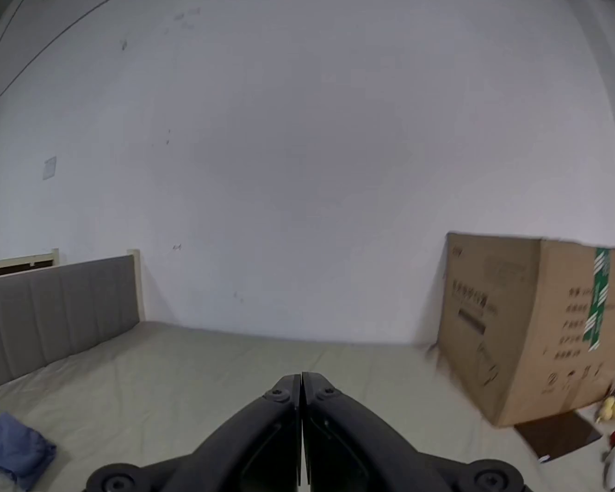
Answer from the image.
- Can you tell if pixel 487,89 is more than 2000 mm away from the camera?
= no
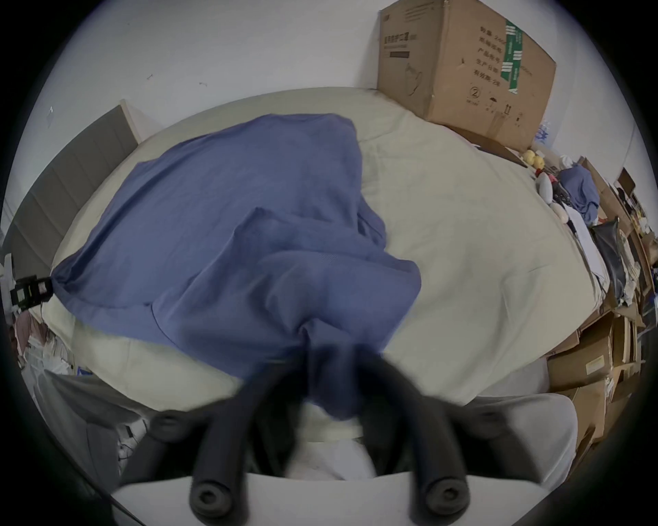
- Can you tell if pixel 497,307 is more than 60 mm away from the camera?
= yes
